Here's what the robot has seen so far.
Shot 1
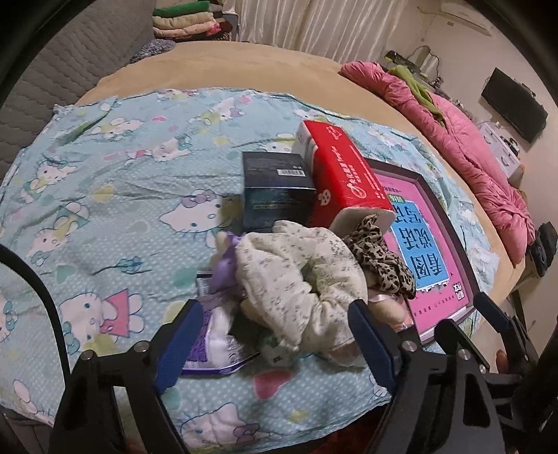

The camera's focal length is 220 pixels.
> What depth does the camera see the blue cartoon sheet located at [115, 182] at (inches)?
9.1 inches
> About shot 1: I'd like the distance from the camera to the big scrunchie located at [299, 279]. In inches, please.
5.4 inches
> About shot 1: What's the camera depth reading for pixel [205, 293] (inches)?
7.7 inches
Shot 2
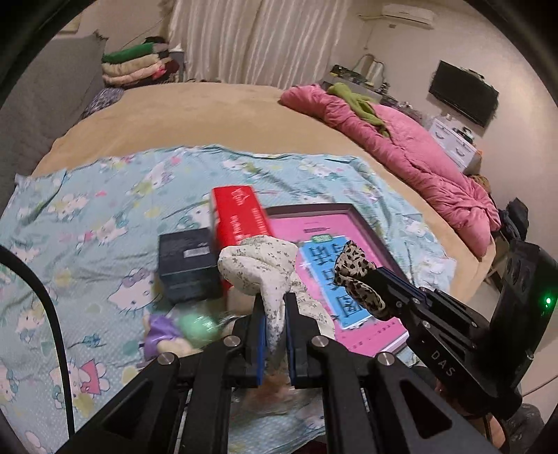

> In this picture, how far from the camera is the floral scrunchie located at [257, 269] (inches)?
4.5 inches
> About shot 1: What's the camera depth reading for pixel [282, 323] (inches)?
4.9 inches
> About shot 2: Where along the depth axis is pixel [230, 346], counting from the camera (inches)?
2.9 inches
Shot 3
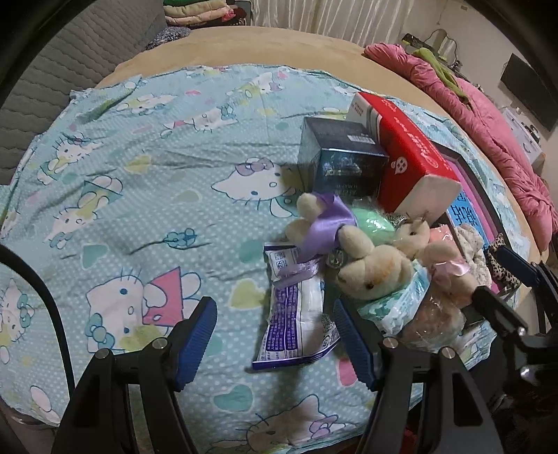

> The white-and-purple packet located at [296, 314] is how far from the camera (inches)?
5.1 inches
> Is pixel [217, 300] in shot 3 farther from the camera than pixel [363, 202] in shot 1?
no
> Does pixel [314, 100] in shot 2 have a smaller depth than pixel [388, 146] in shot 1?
no
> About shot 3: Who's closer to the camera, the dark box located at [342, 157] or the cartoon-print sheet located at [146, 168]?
the dark box
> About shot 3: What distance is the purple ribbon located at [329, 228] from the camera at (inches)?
5.2 inches
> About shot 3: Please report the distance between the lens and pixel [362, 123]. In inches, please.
8.7 inches
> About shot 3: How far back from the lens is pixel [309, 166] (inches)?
8.1 inches
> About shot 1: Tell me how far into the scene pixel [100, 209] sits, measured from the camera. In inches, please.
8.2 inches
